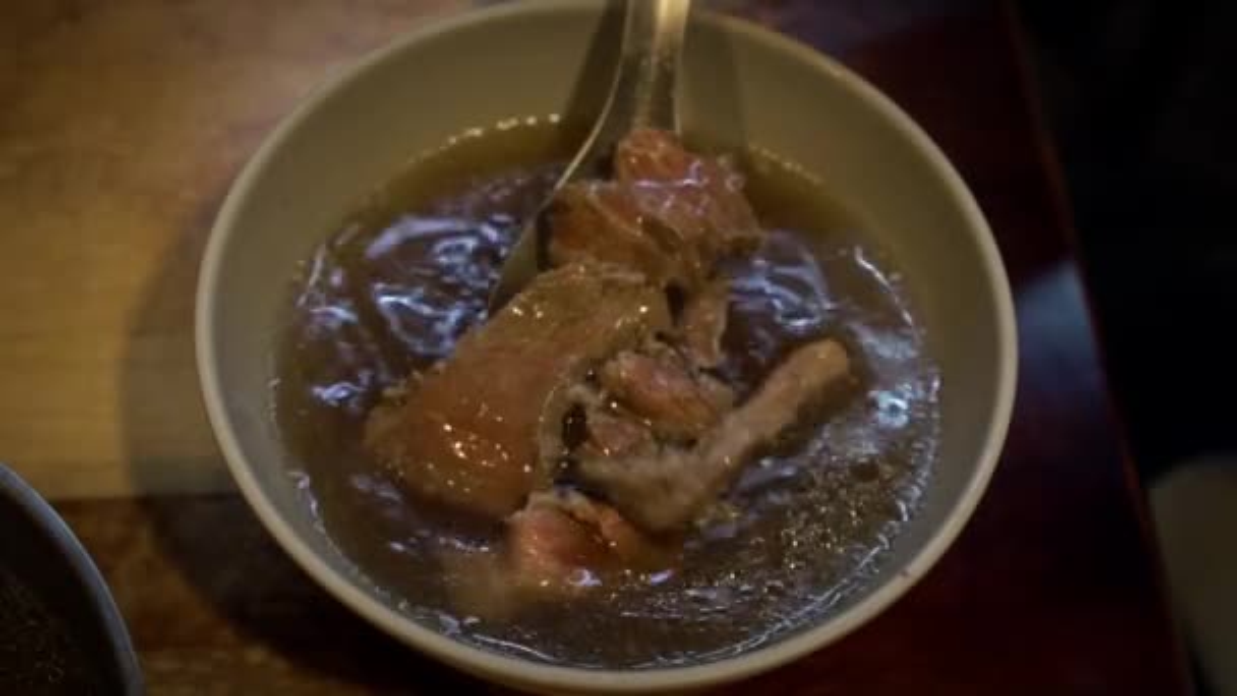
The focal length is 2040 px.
**Question:** What's the z-distance of the chunk of beef at (511, 389) from the camera (millimeters)?
**Answer:** 338

**Question:** Estimate the real-world distance between the chunk of beef at (511, 389) and the point at (361, 11). Report lengths in millimeters.
**Answer:** 109

**Question:** So how far away from us is the point at (49, 192) in this picture (millimeters)?
**Answer:** 378

**Question:** Give me the depth of the point at (361, 11). Report lengths in millimeters.
**Answer:** 410

